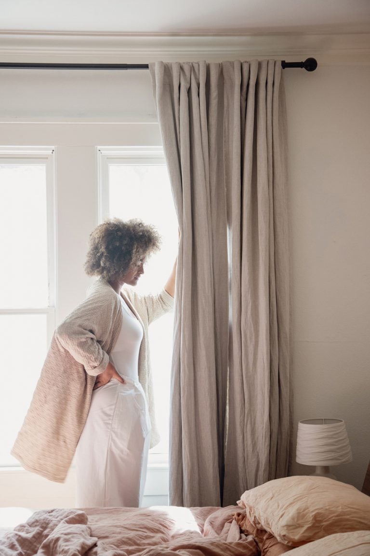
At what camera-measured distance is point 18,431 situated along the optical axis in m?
2.44

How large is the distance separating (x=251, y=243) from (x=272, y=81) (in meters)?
0.83

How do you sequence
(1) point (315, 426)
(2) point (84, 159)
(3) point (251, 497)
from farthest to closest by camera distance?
(2) point (84, 159) → (1) point (315, 426) → (3) point (251, 497)

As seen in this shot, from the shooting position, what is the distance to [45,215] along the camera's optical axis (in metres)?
2.80

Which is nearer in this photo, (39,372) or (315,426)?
(315,426)

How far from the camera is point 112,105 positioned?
272 centimetres

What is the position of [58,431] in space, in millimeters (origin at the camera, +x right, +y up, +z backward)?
(-570, -689, -2297)

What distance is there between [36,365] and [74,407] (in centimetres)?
59

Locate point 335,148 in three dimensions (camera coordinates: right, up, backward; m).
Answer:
(0.81, 0.70, -2.74)

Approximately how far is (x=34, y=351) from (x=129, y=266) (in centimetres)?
81

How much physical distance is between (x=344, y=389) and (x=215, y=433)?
76 cm

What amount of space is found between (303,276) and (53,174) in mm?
1459

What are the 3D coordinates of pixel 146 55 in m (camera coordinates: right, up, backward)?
(-0.20, 1.18, -2.71)

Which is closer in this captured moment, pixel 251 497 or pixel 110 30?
pixel 251 497

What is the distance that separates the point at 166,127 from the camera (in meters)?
2.57

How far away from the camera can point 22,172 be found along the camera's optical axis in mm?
2807

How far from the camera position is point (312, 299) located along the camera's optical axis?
2.72 metres

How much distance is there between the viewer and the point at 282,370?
8.36 feet

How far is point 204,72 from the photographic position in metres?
2.57

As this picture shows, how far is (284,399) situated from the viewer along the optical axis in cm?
254

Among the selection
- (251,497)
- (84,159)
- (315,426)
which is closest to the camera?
(251,497)

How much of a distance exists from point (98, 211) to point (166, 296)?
1.93 ft
